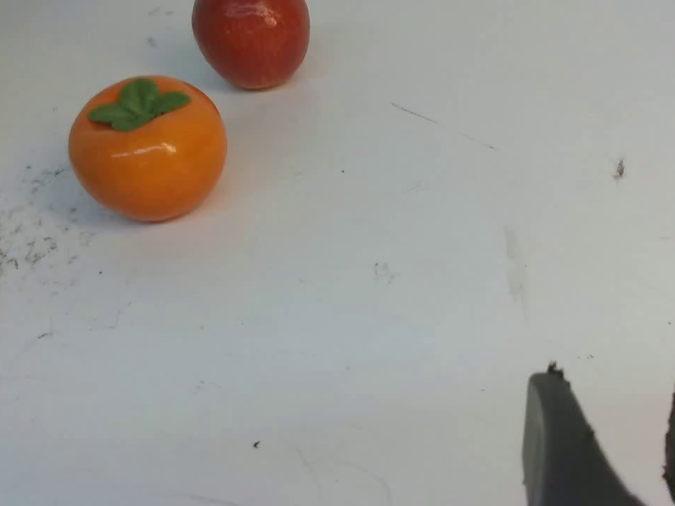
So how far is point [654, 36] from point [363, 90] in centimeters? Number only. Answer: 22
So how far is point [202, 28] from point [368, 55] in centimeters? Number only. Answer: 13
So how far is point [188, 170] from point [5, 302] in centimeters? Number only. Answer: 11
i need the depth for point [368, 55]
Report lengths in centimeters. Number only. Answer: 48
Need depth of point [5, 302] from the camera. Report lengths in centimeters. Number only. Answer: 33
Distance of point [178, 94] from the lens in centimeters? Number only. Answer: 35
